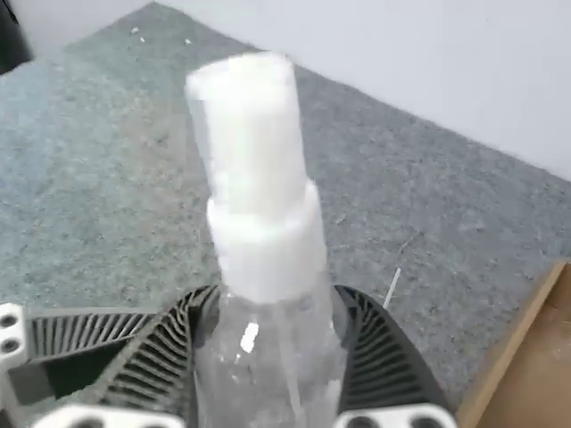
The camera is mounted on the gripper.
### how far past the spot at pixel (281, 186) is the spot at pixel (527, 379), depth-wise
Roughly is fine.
210 mm farther.

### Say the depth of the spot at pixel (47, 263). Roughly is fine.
Estimated at 359 mm.

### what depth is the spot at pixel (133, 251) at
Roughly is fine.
366 mm from the camera.

